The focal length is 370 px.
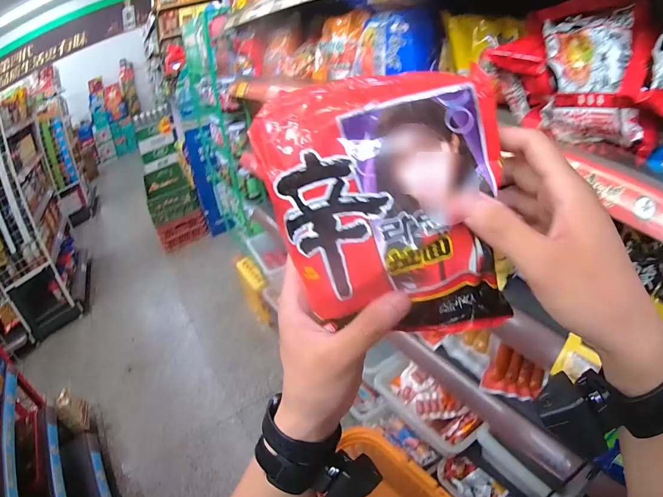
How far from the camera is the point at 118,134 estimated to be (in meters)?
5.26

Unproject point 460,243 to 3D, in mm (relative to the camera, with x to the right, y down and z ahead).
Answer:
(75, -3, 206)

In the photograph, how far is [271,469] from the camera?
25.8 cm

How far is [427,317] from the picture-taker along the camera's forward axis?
23.6 centimetres

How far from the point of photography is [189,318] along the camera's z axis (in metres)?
1.71

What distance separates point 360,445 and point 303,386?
2.466 ft

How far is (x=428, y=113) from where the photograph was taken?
0.18 meters

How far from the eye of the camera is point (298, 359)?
23.6 centimetres

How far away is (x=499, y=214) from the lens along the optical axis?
168 millimetres

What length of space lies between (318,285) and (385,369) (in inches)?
24.44

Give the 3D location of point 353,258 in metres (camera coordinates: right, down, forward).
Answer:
(0.012, 0.006, 0.207)

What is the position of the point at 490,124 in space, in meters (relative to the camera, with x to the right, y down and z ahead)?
(0.084, -0.069, 0.177)

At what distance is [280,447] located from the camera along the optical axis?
0.833ft

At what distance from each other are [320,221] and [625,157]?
27.2 centimetres

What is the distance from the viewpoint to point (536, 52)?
0.934ft
